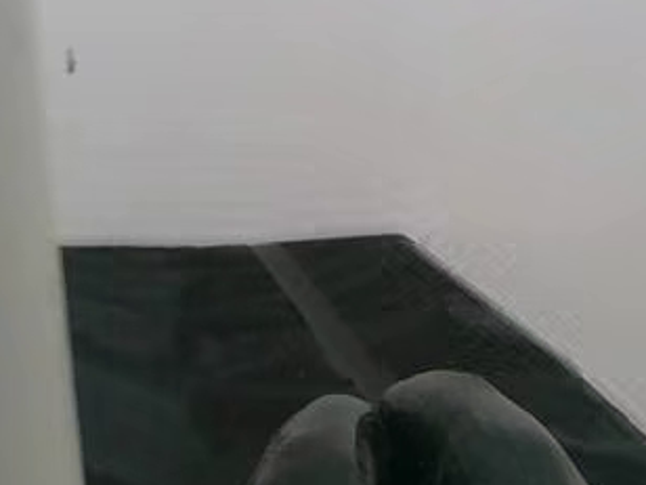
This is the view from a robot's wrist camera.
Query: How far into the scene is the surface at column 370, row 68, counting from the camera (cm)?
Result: ~43.2 centimeters
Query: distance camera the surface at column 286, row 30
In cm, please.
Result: ~41.5 centimeters
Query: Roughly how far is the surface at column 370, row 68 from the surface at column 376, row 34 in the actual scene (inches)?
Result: ~0.6 inches
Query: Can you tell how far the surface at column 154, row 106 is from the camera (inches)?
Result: ~16.0 inches
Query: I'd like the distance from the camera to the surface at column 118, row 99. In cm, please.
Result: ~40.0 centimeters
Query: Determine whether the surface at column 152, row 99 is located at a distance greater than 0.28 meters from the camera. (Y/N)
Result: Y
